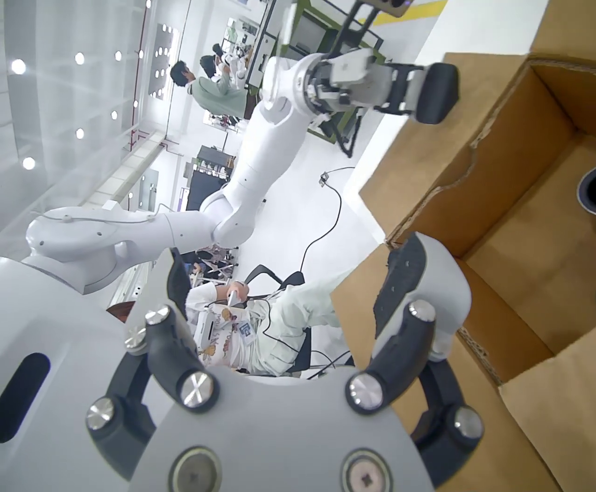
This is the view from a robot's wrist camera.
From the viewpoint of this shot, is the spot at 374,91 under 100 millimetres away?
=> no
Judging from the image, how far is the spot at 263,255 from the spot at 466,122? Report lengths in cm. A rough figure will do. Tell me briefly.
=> The spot at 263,255 and the spot at 466,122 are 293 centimetres apart.
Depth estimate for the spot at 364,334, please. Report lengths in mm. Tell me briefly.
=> Relative to the camera, the spot at 364,334 sits at a depth of 284 millimetres.
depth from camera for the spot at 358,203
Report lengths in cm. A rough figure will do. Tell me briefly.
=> The spot at 358,203 is at a depth of 62 centimetres.
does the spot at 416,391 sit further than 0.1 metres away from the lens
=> yes
